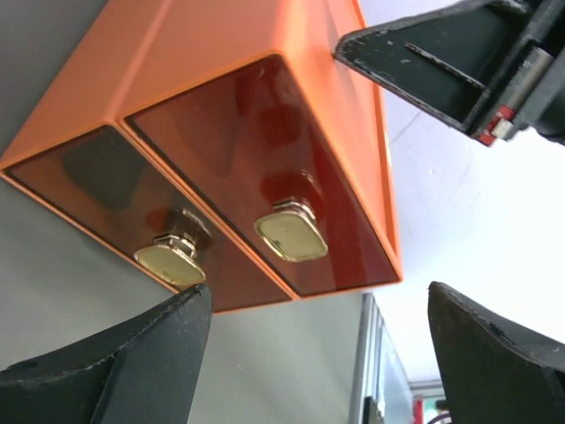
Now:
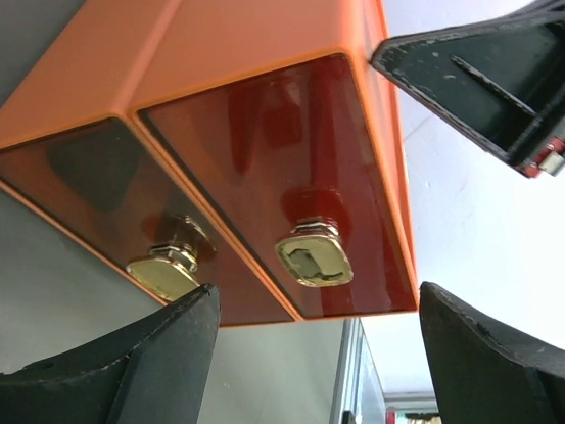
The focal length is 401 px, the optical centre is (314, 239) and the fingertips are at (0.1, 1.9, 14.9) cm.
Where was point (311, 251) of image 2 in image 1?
[286, 227]
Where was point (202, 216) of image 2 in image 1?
[194, 206]
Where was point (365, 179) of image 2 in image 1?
[326, 161]
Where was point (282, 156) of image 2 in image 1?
[253, 147]
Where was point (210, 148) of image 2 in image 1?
[191, 145]
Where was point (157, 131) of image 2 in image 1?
[144, 133]
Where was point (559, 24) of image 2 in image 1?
[495, 4]
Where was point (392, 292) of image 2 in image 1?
[372, 265]
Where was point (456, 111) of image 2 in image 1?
[414, 91]
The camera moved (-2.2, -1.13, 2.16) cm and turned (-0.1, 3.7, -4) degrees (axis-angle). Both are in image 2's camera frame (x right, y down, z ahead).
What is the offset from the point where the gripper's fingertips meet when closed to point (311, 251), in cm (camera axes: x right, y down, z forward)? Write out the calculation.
Same point in image 1: (286, 227)
Lens distortion: small
Without the rotation = (286, 227) rotated by (0.1, -3.7, 4) degrees = (261, 223)
Shift in x = 261 − 311 = -50 px
Pixels from centre = 261 − 314 = -53 px
Depth = (focal length × move right − pixels from centre × move ahead) ÷ shift = (401 × (-2.2) − (-53) × 2.16) ÷ (-50) = (-882.2 − (-114.48)) ÷ (-50) = -767.72 ÷ (-50) = 15.4 cm
Right of the camera = (x − centre x) × depth ÷ focal length = (311 − 314) × 15.4 ÷ 401 = -0.1 cm
Down from the camera = (y − centre y) × depth ÷ focal length = (251 − 239) × 15.4 ÷ 401 = 0.5 cm
From the fingertips = (right, down, depth) − fingertips = (-0.1, 0.5, 15.4) − (0.1, 1.9, 14.9) = (-0.2, -1.4, 0.5) cm
Would closing now pinch that exact spot? maybe
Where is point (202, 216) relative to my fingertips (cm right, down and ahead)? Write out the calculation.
Same point in image 1: (194, 206)
Lens distortion: small
Without the rotation = (194, 206) rotated by (0.1, -3.7, 4) degrees = (168, 195)
Shift in x = 168 − 202 = -34 px
Pixels from centre = 168 − 314 = -146 px
Depth = (focal length × move right − pixels from centre × move ahead) ÷ shift = (401 × (-2.2) − (-146) × 2.16) ÷ (-34) = (-882.2 − (-315.36)) ÷ (-34) = -566.84 ÷ (-34) = 16.7 cm
Right of the camera = (x − centre x) × depth ÷ focal length = (202 − 314) × 16.7 ÷ 401 = -4.7 cm
Down from the camera = (y − centre y) × depth ÷ focal length = (216 − 239) × 16.7 ÷ 401 = -1.0 cm
From the fingertips = (right, down, depth) − fingertips = (-4.7, -1.0, 16.7) − (0.1, 1.9, 14.9) = (-4.8, -2.9, 1.8) cm
Would closing now pinch that exact spot? no
